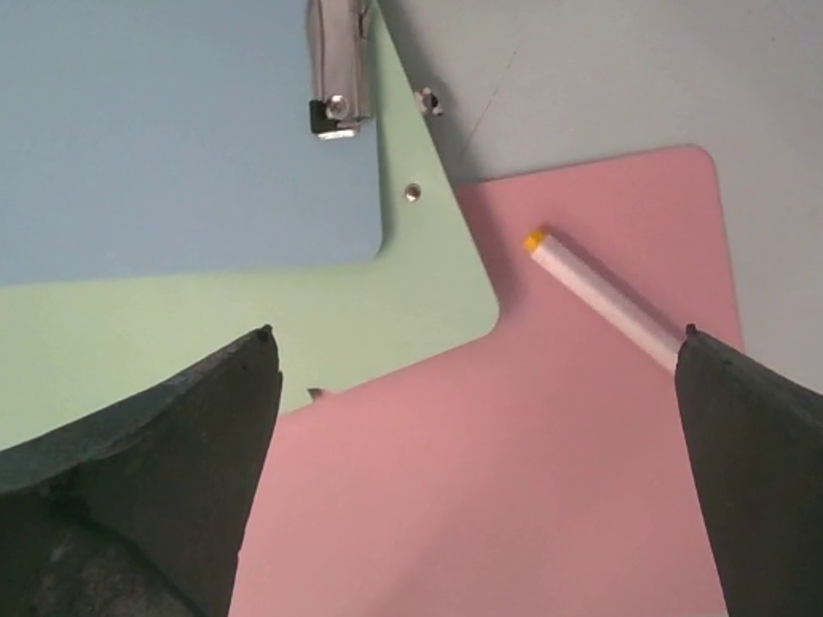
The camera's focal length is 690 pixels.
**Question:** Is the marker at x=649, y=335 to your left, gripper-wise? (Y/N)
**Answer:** N

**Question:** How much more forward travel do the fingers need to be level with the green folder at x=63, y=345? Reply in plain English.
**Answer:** The fingertips would draw even with the green folder at x=63, y=345 after a forward move of 119 millimeters.

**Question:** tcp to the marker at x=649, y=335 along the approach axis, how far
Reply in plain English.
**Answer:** Along the tool axis, the marker at x=649, y=335 sits beyond the tool tip by 89 millimeters.

